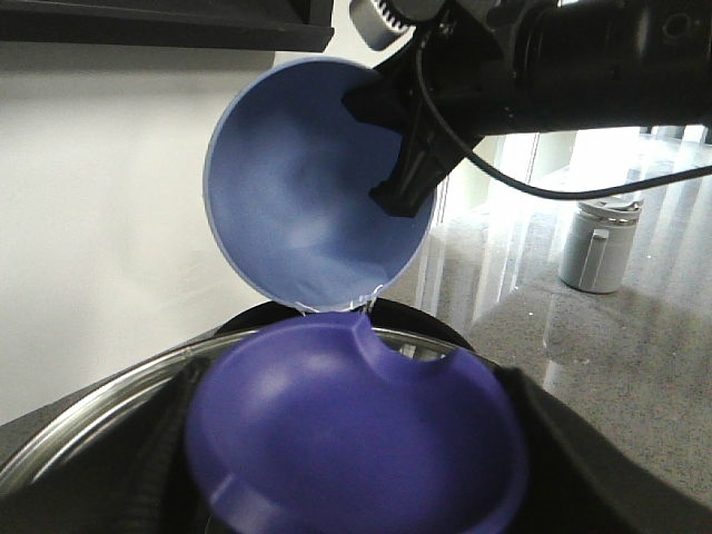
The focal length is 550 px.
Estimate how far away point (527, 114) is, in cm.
26.2
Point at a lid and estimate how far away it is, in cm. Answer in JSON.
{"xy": [293, 166], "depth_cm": 36.2}
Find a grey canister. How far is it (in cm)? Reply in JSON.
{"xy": [599, 241], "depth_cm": 74.1}
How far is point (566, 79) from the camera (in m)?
0.242
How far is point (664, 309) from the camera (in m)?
0.754
